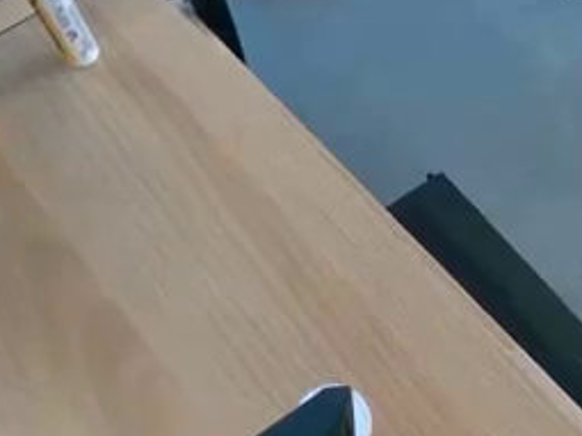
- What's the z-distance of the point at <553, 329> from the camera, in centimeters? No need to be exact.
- Somewhere near 83 centimeters.
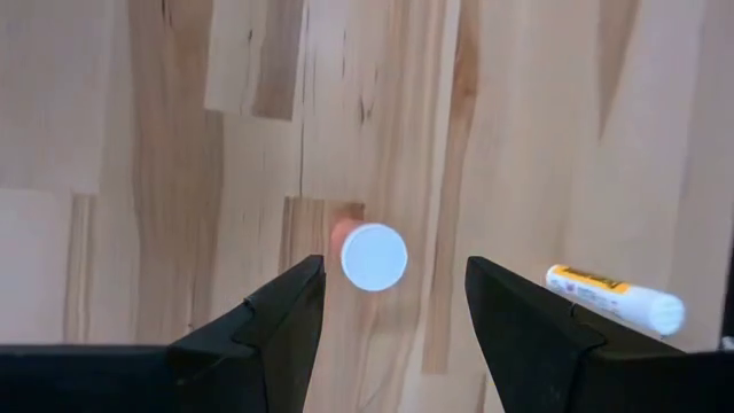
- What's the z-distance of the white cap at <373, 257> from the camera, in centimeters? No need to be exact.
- Somewhere near 17 centimeters.
